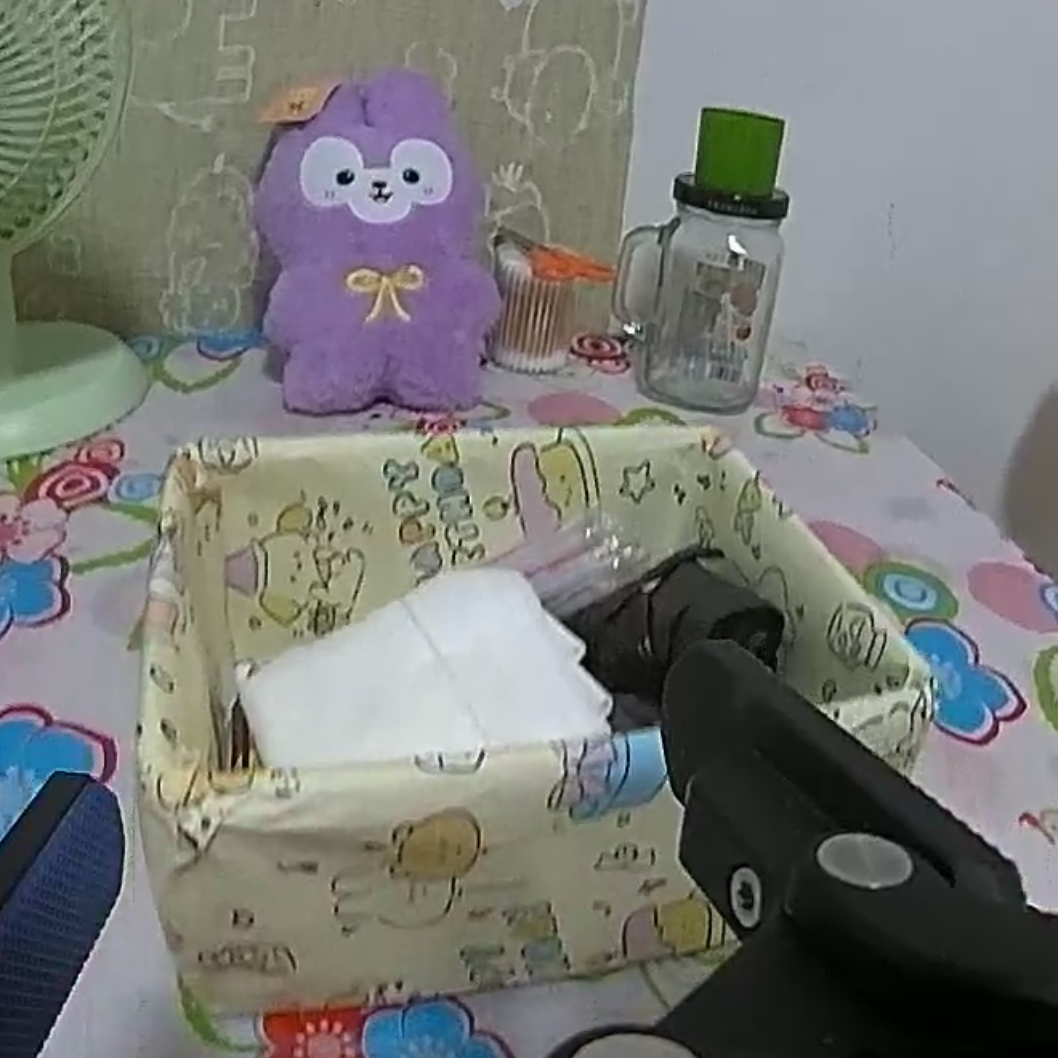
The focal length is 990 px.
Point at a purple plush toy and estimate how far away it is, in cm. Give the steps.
Pixel: (366, 201)
Endpoints: (274, 255), (479, 235)
Apparent span = √((479 - 274)² + (255 - 235)²) = 206 px
Physical span ≈ 12.2 cm
Distance from the camera = focal length · physical span / apparent span = 990 · 12.2 / 206 = 58.6 cm
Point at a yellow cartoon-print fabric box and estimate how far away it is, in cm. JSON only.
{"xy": [499, 866], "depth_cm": 21.3}
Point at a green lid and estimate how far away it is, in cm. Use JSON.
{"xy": [739, 143], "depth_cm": 53.3}
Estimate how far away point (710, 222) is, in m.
0.555
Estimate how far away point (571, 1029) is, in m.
0.244
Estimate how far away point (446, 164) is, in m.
0.572
